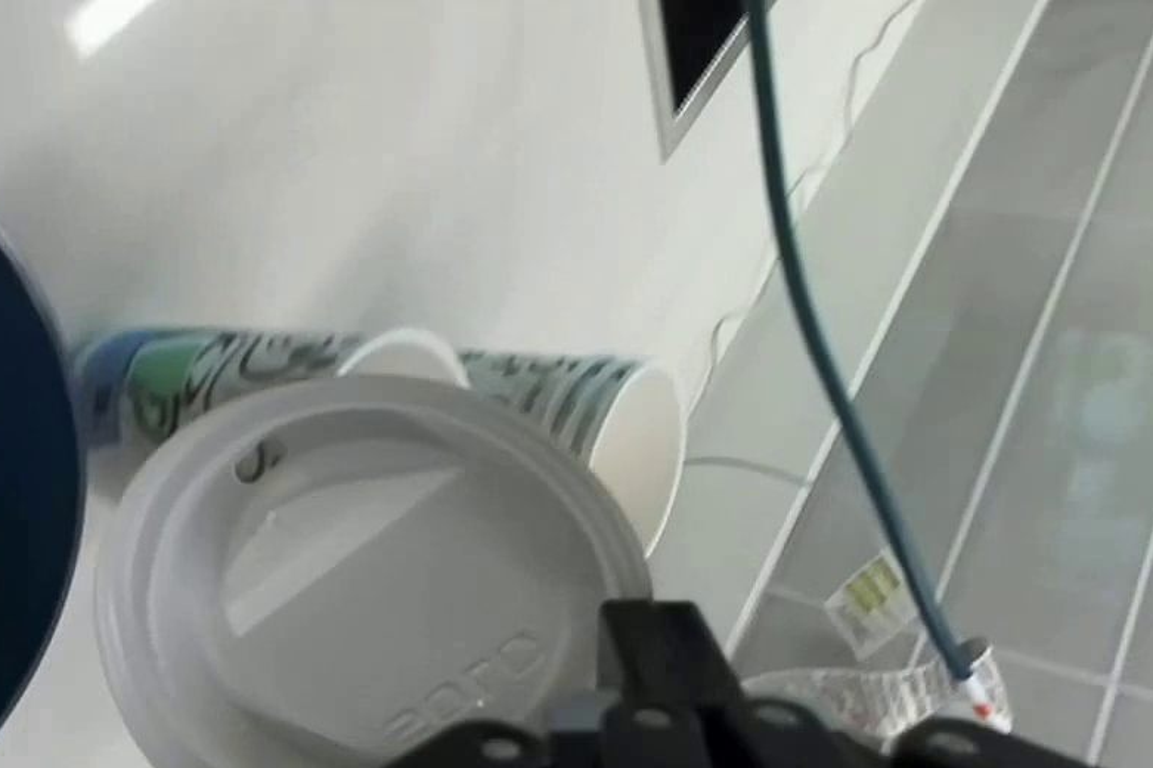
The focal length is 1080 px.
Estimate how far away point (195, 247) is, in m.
0.37
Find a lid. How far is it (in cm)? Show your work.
Position in the image: (394, 590)
Opposite edges: (106, 680), (592, 472)
Size in the image = √((592 - 106)² + (680 - 472)²) = 529 px
Physical size ≈ 8.6 cm
Depth = focal length · physical size / size in the image = 1080 · 8.6 / 529 = 17.6 cm
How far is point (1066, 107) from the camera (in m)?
0.90
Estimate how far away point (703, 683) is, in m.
0.14
